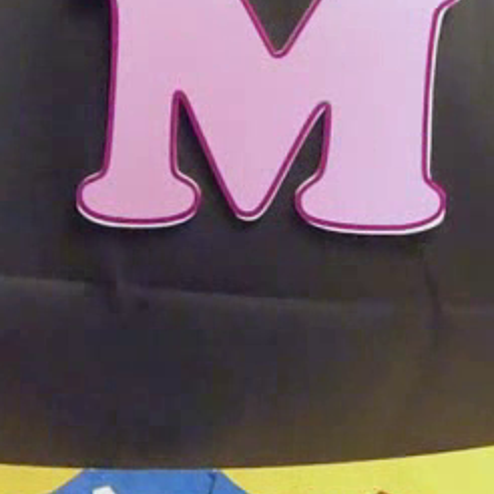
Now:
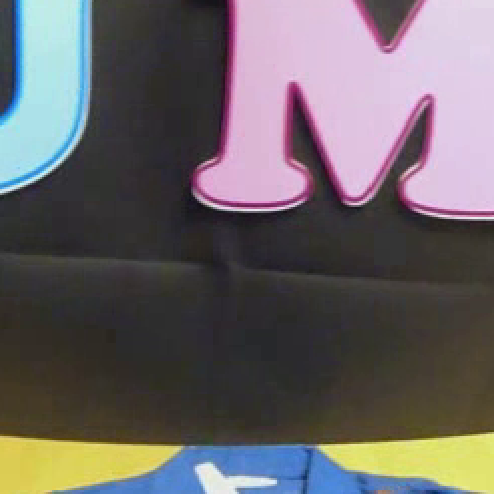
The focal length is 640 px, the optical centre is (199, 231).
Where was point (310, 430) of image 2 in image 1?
[211, 455]
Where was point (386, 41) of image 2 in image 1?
[278, 45]
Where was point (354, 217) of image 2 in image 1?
[248, 232]
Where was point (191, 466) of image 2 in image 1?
[89, 490]
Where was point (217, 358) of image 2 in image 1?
[111, 379]
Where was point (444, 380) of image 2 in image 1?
[355, 401]
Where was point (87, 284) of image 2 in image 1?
out of view
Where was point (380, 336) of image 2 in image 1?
[282, 356]
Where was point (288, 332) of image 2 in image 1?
[183, 352]
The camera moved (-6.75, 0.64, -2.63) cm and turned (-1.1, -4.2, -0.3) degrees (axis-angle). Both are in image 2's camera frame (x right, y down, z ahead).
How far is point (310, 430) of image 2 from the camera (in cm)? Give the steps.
In image 1: (211, 455)
Lens distortion: too large to triangulate
Depth ≈ 74.8 cm
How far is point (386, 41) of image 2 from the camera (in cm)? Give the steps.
In image 1: (278, 45)
Lens distortion: too large to triangulate
Depth ≈ 59.8 cm
